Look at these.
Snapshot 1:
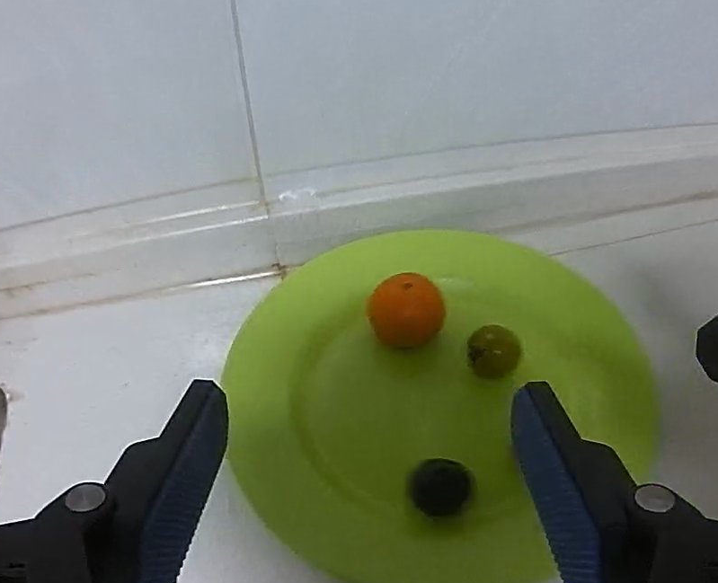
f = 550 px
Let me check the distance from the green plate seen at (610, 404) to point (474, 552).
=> 10.4 centimeters.
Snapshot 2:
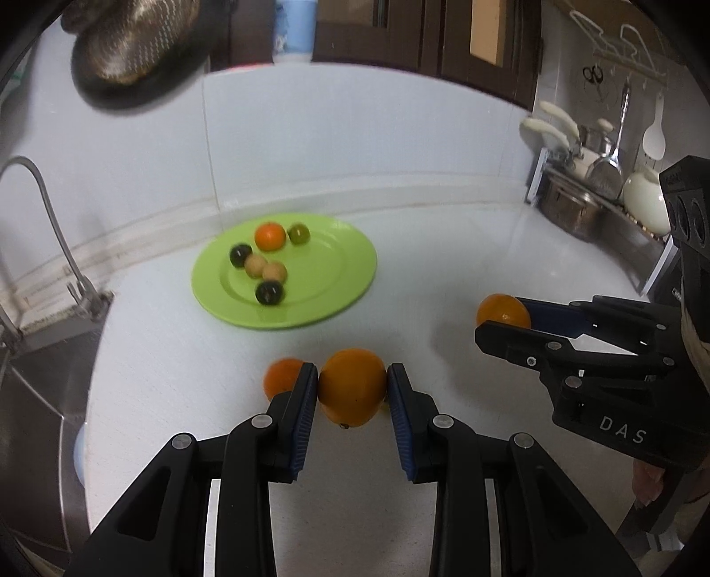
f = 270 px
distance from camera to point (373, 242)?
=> 37.6 centimeters.
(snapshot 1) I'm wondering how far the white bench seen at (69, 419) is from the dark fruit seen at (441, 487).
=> 20.7 centimeters.
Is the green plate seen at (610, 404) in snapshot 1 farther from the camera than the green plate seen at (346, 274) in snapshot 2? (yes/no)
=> No.
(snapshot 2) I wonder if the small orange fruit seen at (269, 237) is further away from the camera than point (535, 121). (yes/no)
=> No.
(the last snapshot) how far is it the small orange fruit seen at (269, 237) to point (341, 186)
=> 16.4 centimeters.
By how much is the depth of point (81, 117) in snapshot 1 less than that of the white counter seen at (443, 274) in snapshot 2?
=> 6.6 centimeters.
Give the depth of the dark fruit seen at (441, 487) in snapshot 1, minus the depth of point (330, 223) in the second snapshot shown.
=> -15.2 centimeters.
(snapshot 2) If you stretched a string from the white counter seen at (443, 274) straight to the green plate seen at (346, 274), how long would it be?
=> 12.7 centimeters.
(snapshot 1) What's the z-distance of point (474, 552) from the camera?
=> 21.3 centimeters.
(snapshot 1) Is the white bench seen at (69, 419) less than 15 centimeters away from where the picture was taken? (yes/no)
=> No.
